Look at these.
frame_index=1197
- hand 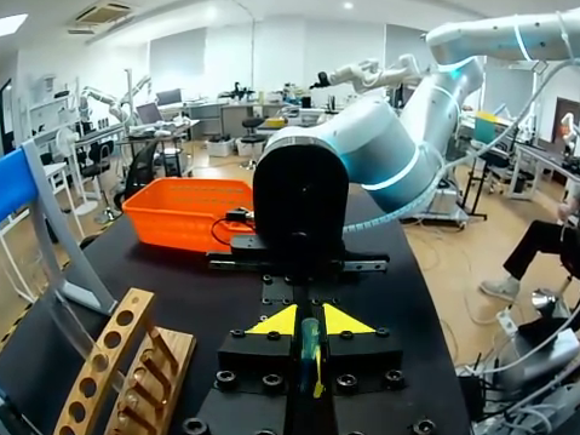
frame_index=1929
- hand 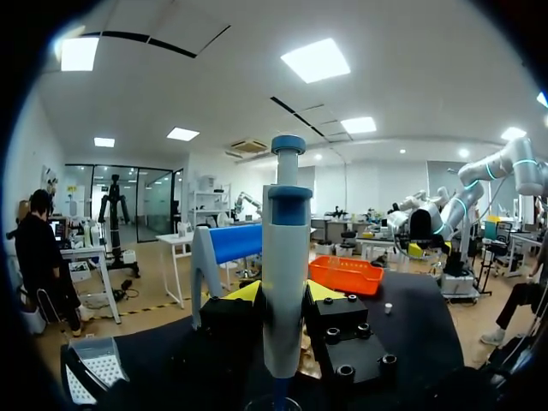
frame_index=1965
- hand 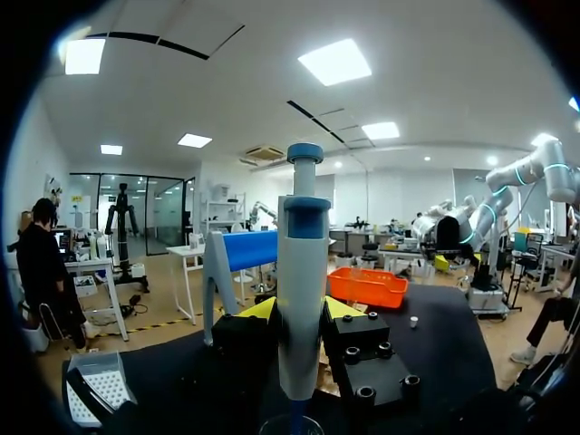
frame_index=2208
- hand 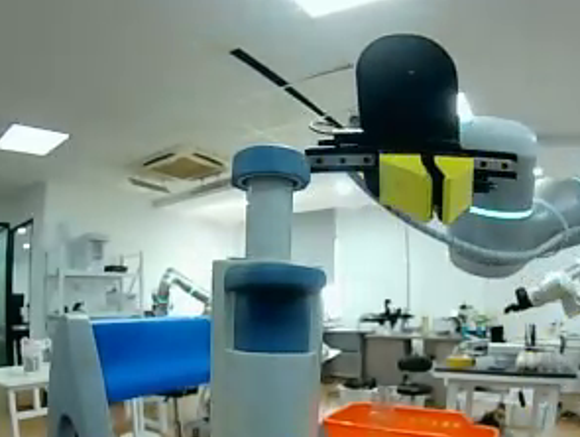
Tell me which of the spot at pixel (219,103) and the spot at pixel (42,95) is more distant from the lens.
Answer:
spot at pixel (219,103)
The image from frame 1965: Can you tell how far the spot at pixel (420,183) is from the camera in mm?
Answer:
4345
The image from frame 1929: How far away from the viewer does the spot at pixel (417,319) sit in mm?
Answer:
345
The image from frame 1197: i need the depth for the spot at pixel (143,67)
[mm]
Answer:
4680
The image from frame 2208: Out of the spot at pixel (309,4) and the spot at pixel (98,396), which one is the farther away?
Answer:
spot at pixel (309,4)
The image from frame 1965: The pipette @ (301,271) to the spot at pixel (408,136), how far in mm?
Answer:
3836
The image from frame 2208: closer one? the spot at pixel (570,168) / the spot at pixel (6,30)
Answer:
spot at pixel (6,30)
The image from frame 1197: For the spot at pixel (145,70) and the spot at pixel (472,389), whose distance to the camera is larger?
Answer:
spot at pixel (145,70)
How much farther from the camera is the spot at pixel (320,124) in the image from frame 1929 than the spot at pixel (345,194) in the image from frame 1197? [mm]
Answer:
2845
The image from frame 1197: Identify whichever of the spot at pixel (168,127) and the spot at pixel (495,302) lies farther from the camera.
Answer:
spot at pixel (168,127)
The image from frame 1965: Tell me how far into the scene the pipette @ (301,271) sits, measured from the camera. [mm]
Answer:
80
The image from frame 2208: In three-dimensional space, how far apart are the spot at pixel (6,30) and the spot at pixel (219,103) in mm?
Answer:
1730
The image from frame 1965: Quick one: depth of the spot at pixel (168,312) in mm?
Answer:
1659
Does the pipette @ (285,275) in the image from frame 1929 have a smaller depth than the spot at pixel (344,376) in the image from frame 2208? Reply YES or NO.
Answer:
YES
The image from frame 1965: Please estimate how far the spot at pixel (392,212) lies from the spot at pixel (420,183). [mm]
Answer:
1158
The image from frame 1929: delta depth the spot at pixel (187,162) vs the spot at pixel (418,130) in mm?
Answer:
1933
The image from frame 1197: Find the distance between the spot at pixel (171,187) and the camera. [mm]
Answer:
545
